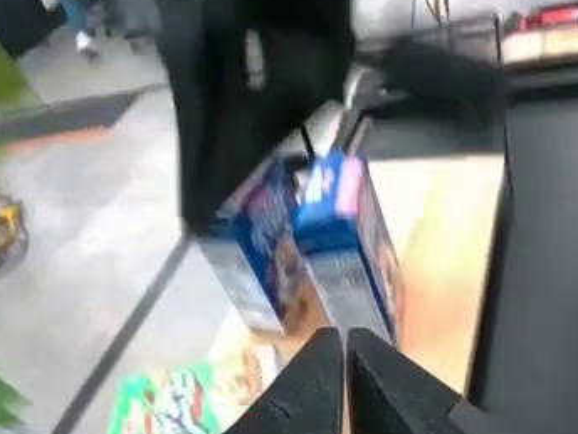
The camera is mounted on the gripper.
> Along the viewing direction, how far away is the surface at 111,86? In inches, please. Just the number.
156.2
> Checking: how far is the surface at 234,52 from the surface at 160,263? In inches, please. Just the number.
80.6
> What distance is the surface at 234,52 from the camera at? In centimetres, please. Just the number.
20.8
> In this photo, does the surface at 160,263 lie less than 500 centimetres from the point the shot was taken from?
yes
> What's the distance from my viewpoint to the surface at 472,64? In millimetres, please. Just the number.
175
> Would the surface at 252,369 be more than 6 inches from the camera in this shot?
yes
